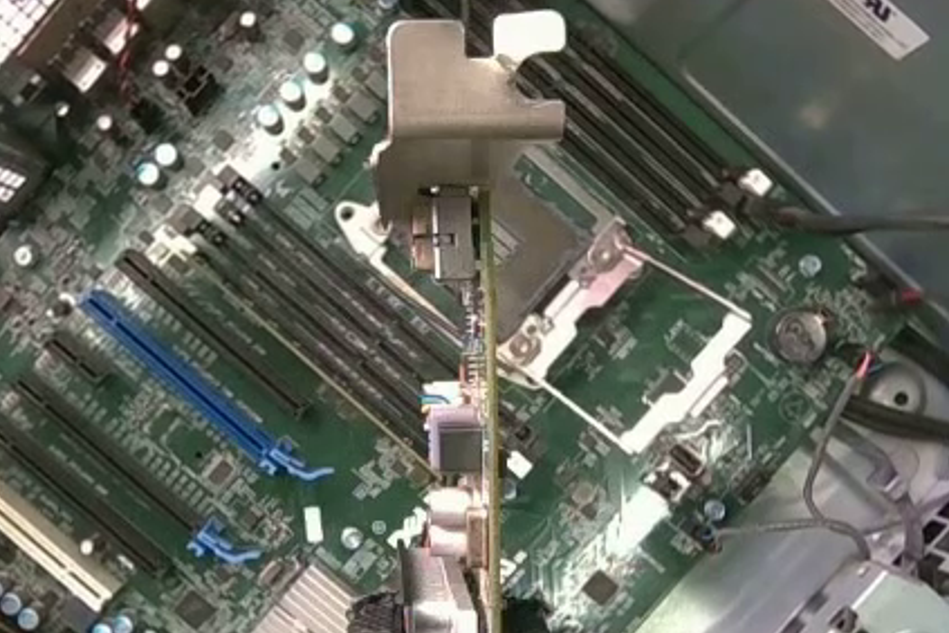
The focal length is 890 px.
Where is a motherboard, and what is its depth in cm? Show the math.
Location: (158, 432)
Endpoints: (64, 124), (667, 591)
Span in the image = √((667 − 64)² + (591 − 124)²) = 763 px
Actual span ≈ 29.1 cm
Depth = focal length × actual span / span in the image = 890 × 29.1 / 763 = 33.9 cm
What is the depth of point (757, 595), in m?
0.36
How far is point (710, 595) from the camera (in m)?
0.36
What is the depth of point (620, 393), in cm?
33.9
